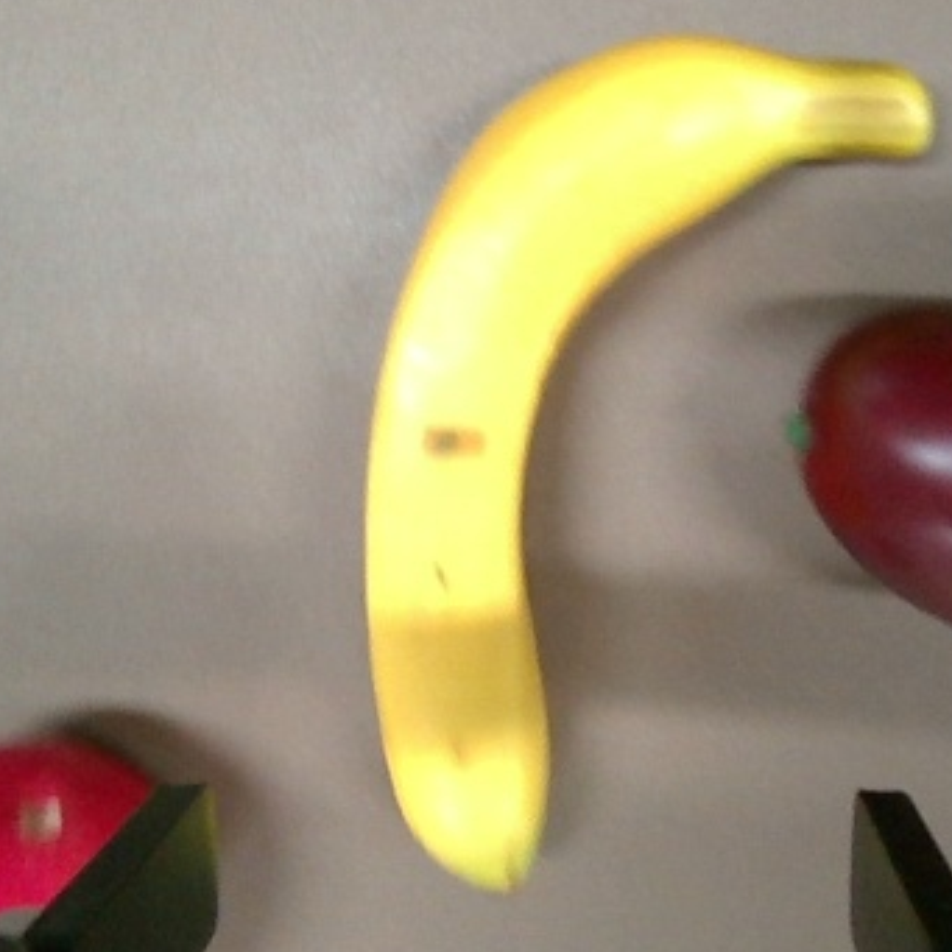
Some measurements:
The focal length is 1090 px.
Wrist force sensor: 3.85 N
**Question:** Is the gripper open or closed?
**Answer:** It's open.

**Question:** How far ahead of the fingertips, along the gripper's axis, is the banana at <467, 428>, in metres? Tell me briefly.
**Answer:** 0.05 metres along the approach axis.

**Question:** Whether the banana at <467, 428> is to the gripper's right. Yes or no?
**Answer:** no

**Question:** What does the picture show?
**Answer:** A yellow banana lies on a grey surface between a partly visible red fruit-like object and a dark red, shiny rounded object, with dark gripper fingers at the bottom corners.

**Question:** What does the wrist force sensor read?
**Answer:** 3.85 N

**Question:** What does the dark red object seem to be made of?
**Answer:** It looks like smooth, shiny plastic.

